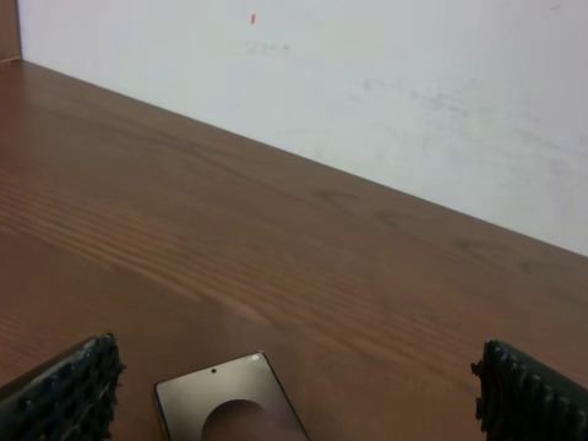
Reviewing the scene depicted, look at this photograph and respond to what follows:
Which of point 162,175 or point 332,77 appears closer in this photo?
point 162,175

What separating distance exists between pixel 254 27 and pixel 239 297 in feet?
1.266

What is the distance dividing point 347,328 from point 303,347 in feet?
0.160

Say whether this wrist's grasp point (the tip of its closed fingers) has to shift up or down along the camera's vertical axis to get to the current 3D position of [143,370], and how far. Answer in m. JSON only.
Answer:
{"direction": "down", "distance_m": 0.064}

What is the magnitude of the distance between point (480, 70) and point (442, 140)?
10.2 centimetres

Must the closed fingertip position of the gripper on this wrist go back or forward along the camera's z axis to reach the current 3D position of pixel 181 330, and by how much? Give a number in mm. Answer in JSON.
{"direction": "forward", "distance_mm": 200}

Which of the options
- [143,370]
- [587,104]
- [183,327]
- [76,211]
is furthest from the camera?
[587,104]

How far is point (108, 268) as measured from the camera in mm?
325

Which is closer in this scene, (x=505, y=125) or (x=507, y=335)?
(x=507, y=335)

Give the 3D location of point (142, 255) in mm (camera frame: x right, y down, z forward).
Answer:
(-130, 30, 347)

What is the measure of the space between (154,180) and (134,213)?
0.224ft

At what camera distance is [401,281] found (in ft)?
1.373

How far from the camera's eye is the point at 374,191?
0.586 metres

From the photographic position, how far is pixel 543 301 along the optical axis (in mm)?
462

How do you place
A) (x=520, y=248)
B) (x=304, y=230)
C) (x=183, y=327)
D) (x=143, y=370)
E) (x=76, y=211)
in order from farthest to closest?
(x=520, y=248)
(x=304, y=230)
(x=76, y=211)
(x=183, y=327)
(x=143, y=370)

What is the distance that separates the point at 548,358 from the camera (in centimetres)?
37.9

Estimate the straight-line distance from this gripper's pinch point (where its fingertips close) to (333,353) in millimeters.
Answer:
232

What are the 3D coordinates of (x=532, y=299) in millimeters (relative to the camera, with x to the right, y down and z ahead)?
(284, 94, 461)

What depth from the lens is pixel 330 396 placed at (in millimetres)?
281

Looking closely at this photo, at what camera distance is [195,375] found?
25.3 cm

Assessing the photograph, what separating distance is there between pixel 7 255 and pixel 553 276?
610 mm

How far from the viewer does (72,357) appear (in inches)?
3.25

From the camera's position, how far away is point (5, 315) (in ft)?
0.876

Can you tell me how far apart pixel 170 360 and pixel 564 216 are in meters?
0.589

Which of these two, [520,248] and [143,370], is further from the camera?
[520,248]

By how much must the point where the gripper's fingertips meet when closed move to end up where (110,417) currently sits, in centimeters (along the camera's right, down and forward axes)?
(-4.5, 1.2, -0.3)

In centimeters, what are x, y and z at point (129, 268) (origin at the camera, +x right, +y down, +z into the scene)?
(-13.5, 4.0, 33.1)
